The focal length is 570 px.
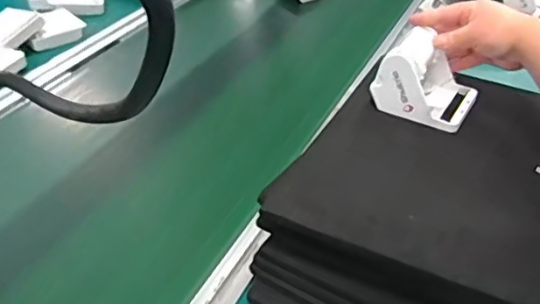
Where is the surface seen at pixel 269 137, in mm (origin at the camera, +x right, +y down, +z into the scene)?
(-1, -24, 973)

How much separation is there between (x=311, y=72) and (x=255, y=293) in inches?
24.98

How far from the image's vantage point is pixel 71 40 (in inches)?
39.22

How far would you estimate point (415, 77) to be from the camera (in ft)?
2.011

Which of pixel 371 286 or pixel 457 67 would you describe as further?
pixel 457 67

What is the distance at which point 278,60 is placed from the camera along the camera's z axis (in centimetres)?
107.8

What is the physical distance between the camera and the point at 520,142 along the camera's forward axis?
0.609m

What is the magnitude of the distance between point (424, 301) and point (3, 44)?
0.763m

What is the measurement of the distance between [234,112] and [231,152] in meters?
0.080

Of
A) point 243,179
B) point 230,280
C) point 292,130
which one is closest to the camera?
point 230,280

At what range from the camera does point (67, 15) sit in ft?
3.380

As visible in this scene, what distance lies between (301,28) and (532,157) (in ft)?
2.138

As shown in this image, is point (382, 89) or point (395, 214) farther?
point (382, 89)

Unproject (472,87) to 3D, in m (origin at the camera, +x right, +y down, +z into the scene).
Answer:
(0.245, -0.079, 0.683)

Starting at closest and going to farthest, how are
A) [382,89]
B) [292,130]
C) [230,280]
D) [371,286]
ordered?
[371,286], [230,280], [382,89], [292,130]

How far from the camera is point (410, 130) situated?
630 millimetres

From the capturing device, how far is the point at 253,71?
1.031 metres

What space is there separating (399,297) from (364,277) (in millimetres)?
35

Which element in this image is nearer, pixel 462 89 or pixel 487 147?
pixel 487 147

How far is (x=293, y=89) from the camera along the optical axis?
1058 mm

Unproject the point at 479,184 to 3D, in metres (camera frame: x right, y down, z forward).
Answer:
(0.204, 0.032, 0.547)

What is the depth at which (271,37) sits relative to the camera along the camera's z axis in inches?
43.35

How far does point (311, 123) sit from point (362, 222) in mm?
549
